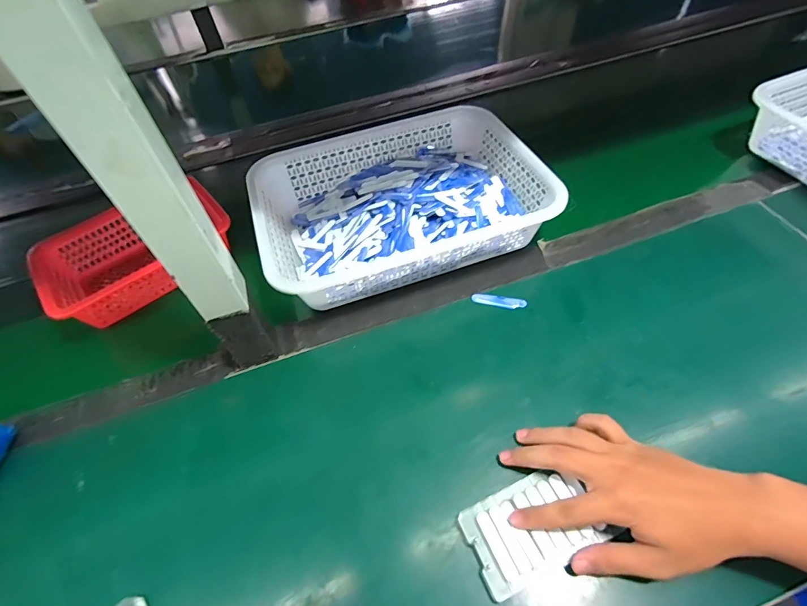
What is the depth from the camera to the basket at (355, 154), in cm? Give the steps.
Edge pixels: (259, 257), (560, 178)
Real size across the view ≈ 41.7 cm
Apparent size = √((560 − 259)² + (257 − 178)²) = 311 px
Focal length ≈ 410 px
Distance from the camera = focal length × real size / apparent size = 410 × 41.7 / 311 = 55.0 cm
